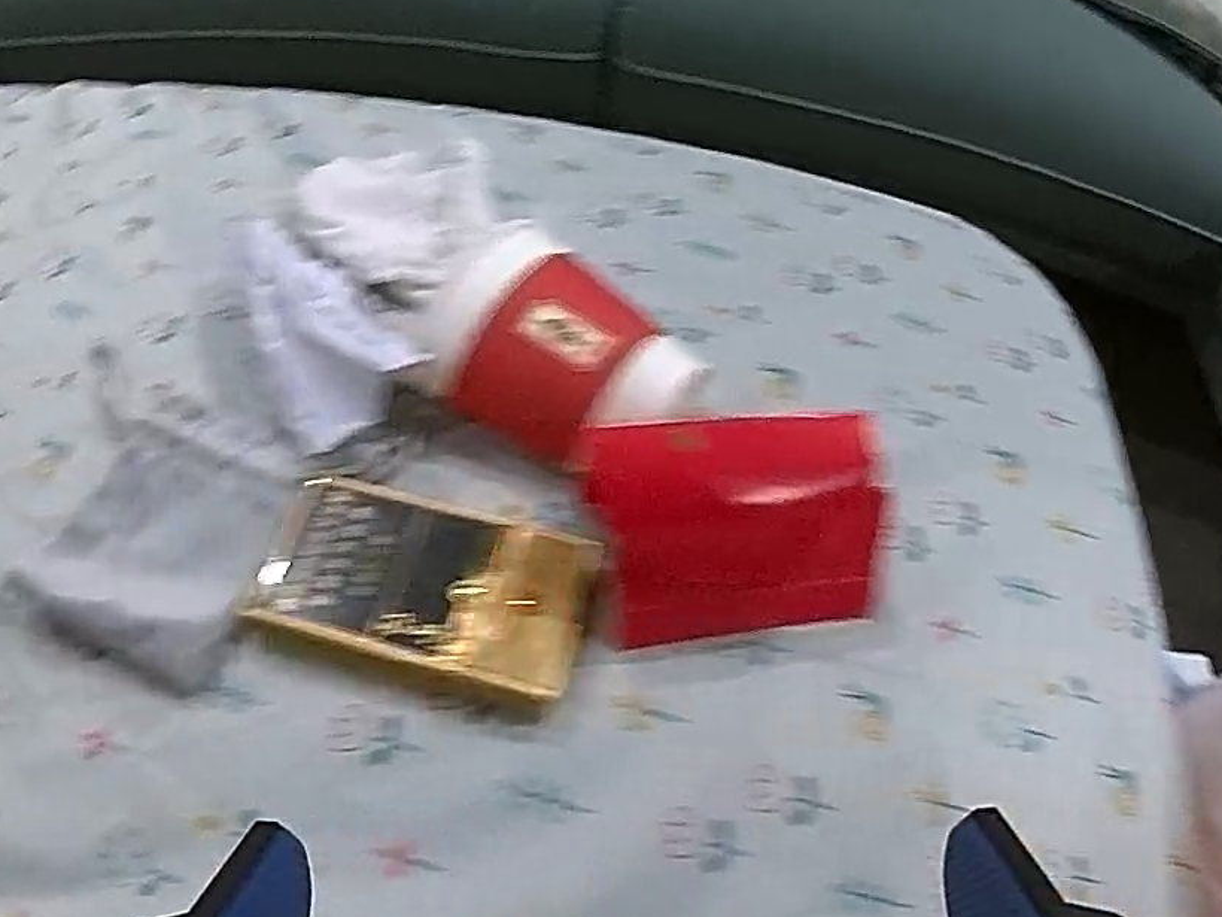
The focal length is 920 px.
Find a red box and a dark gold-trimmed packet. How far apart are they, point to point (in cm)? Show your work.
Red box: pixel (745, 519), depth ≈ 26.0 cm
Dark gold-trimmed packet: pixel (422, 586), depth ≈ 26.4 cm
Gap in the image plane ≈ 9.5 cm
Depth gap = 26.4 − 26.0 = 0.4 cm
Straight-line distance = √(gap in the image plane² + depth gap²) = √(9.5² + 0.4²) = 9.5 cm
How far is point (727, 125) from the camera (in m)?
0.778
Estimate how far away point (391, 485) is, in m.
0.295
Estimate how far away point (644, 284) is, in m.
0.367
